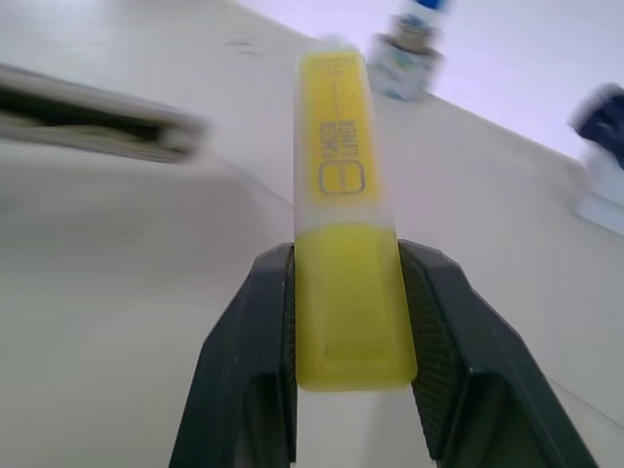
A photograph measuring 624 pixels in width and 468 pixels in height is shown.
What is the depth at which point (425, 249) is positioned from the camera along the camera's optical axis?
0.289 ft

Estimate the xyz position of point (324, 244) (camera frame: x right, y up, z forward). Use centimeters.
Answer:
(0.4, -0.2, 8.9)

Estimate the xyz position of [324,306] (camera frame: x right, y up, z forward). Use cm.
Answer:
(0.4, -1.5, 8.1)

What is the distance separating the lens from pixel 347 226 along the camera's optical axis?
0.092 metres

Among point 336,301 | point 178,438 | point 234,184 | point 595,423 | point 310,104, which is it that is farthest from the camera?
point 234,184

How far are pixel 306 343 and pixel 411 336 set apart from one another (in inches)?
0.83

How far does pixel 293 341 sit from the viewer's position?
0.236 ft

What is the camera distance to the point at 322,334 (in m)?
0.077

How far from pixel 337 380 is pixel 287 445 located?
1.5 centimetres

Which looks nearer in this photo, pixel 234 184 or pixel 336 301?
pixel 336 301

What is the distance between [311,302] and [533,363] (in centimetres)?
4.1

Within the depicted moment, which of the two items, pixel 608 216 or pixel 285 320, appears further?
pixel 608 216

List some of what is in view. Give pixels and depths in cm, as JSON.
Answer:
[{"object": "highlighter", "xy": [340, 194], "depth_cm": 9.8}]

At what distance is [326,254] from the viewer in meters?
0.087

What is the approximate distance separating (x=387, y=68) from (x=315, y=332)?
477 millimetres

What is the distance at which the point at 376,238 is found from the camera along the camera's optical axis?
90 mm

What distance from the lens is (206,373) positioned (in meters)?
0.061

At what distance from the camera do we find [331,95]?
0.402ft
